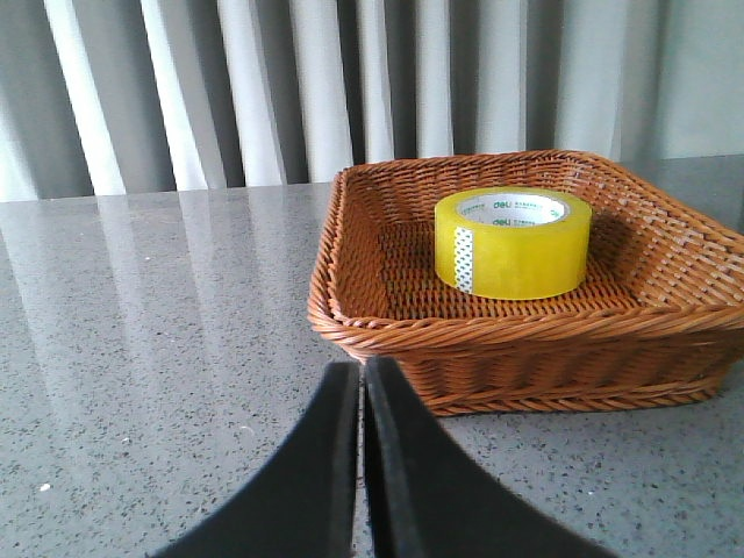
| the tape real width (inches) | 4.2 |
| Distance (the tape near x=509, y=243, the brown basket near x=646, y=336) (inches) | 5.2 |
